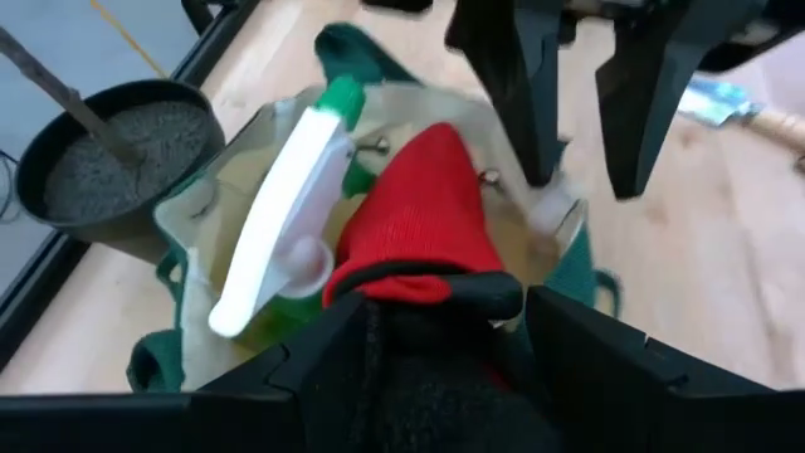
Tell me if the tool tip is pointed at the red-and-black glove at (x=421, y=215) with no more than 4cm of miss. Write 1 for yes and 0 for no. 1
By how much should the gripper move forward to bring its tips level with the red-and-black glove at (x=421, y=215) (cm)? Roughly 2cm ahead of the tips.
